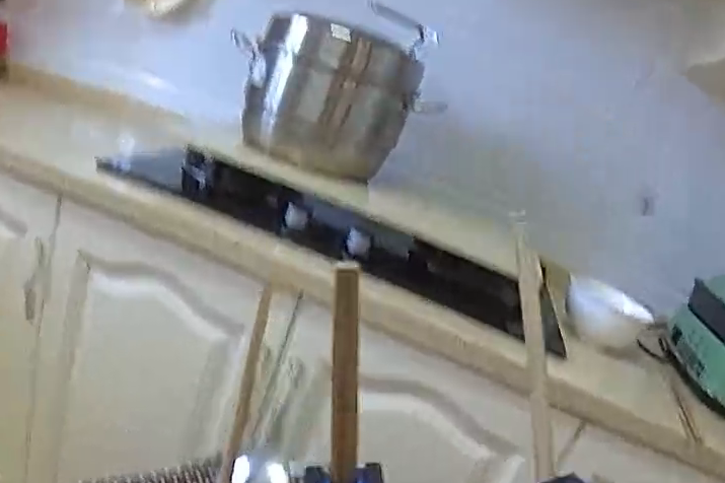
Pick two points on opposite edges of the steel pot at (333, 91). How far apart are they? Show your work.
Actual size ≈ 27.4 cm
Edge pixels: (246, 102), (419, 87)
Size in pixels = √((419 - 246)² + (102 - 87)²) = 174 px
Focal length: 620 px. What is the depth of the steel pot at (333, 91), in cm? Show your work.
Distance from the camera = focal length · actual size / size in pixels = 620 · 27.4 / 174 = 97.6 cm
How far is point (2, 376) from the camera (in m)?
0.979
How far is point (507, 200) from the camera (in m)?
1.189
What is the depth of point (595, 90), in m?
1.072
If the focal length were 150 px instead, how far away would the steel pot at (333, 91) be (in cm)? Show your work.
Distance from the camera = focal length · actual size / size in pixels = 150 · 27.4 / 174 = 23.6 cm
